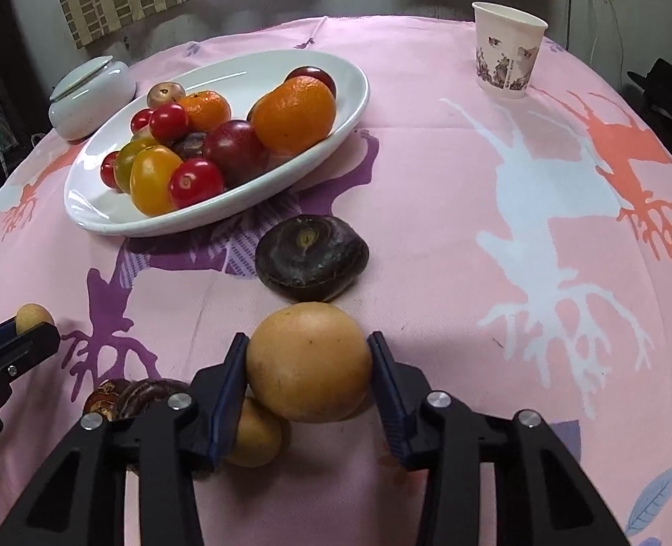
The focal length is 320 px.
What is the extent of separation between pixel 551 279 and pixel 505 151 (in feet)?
0.339

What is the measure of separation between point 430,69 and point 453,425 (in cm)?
31.9

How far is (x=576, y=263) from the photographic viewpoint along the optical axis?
0.440ft

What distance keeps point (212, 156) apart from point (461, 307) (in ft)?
0.482

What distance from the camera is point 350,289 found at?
0.473 feet

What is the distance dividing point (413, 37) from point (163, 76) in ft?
1.162

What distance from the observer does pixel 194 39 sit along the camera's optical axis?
73.7 cm

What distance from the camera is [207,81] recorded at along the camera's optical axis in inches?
10.58

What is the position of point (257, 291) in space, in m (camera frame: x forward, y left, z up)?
(0.147, 0.037, -0.009)

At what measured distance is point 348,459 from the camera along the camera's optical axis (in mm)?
104

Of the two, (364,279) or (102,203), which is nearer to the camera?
(364,279)

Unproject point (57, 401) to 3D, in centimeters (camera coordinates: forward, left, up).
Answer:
(11.6, 15.7, -7.7)

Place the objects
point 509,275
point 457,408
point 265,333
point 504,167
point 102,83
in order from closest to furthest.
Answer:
1. point 457,408
2. point 265,333
3. point 509,275
4. point 504,167
5. point 102,83

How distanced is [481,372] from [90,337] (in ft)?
0.658

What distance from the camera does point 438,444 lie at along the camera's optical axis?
2.69 inches

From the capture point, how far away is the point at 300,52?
25.1cm

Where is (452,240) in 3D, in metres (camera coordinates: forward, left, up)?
(0.153, -0.060, 0.016)

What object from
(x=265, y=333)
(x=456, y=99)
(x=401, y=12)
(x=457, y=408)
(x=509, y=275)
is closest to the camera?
(x=457, y=408)

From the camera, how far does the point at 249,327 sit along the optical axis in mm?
137

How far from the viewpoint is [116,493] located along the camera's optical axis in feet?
0.167

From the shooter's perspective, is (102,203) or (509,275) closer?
(509,275)

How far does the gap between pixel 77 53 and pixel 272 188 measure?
1.347 m
